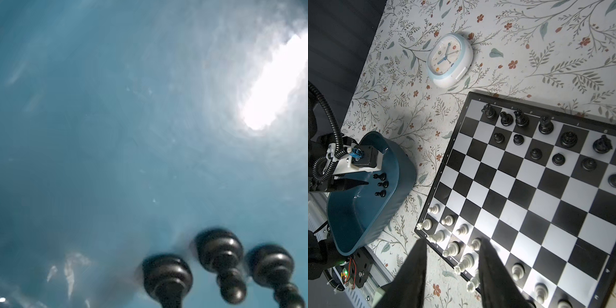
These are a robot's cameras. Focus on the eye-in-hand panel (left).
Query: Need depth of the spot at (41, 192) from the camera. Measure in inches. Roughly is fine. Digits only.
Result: 4
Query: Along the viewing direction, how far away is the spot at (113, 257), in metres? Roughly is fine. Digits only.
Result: 0.13
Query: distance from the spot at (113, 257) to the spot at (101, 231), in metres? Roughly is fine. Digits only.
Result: 0.01
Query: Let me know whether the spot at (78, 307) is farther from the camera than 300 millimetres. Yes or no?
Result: no
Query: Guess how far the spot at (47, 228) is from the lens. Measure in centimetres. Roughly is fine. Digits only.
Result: 12
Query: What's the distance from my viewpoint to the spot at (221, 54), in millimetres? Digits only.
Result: 103
